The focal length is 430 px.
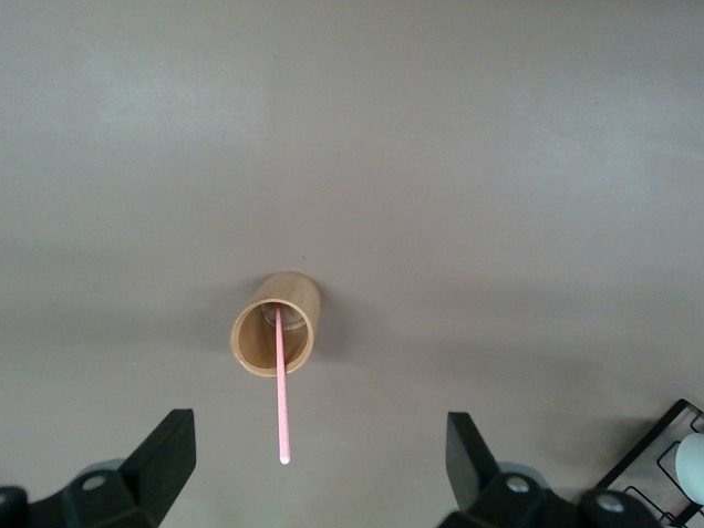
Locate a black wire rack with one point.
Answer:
(661,464)

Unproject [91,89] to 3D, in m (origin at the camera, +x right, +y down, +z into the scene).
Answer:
(-0.297, -0.200, 0.486)

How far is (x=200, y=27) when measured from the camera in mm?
474

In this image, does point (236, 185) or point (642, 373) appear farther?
point (642, 373)

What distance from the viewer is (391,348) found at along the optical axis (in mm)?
552

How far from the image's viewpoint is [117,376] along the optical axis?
1.827 feet

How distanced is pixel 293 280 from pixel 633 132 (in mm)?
436

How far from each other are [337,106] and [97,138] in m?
0.281

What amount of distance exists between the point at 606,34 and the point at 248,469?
701 mm

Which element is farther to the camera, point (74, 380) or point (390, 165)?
point (74, 380)

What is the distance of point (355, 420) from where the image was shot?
57.2 centimetres

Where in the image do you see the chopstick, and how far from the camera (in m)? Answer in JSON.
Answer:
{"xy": [279, 386], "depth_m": 0.404}

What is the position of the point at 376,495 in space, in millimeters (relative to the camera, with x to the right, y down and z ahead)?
(35, 325, 596)

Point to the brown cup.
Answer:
[272,329]

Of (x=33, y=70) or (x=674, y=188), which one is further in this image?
(x=674, y=188)

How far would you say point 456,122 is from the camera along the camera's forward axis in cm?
49.6

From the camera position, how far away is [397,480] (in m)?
0.591

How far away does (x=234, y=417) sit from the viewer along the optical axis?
0.571 meters

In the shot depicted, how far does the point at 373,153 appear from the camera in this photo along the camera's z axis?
1.650 ft

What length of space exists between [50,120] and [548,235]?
60.5cm
